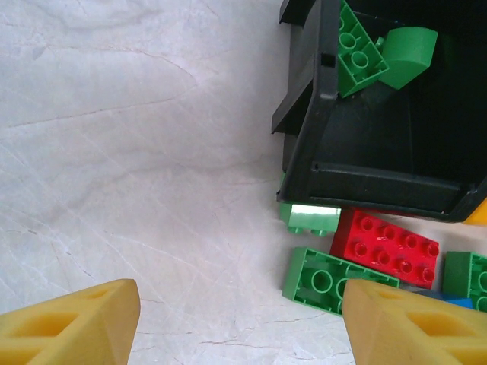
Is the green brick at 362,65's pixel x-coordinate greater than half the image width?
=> Yes
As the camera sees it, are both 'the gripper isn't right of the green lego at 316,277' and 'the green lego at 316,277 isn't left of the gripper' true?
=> Yes
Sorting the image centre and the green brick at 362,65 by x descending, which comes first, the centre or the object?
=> The object
